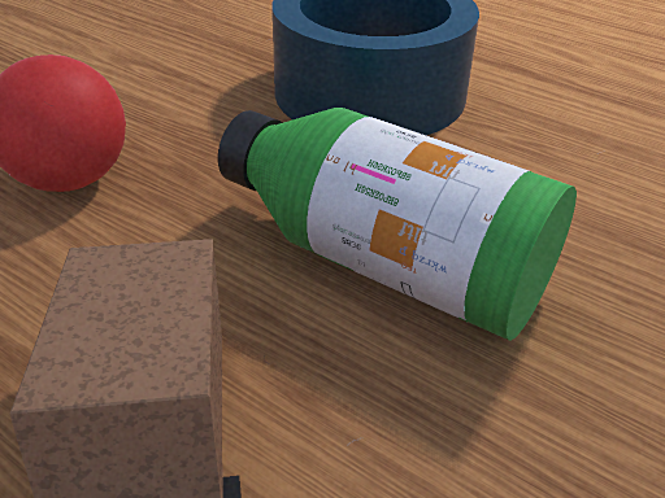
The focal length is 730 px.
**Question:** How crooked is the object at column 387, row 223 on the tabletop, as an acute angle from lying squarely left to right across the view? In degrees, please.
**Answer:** approximately 34 degrees

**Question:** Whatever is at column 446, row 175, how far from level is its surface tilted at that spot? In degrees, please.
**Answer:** approximately 17 degrees

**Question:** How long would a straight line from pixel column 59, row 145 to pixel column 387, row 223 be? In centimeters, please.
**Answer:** approximately 13.6 cm

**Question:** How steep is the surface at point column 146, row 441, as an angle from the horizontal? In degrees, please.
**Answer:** approximately 80 degrees

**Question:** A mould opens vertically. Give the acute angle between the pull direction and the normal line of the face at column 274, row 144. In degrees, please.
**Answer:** approximately 46 degrees

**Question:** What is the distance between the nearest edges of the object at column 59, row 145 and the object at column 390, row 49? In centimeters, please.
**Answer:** approximately 8.4 cm

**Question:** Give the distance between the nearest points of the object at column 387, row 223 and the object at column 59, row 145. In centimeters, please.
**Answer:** approximately 4.8 cm

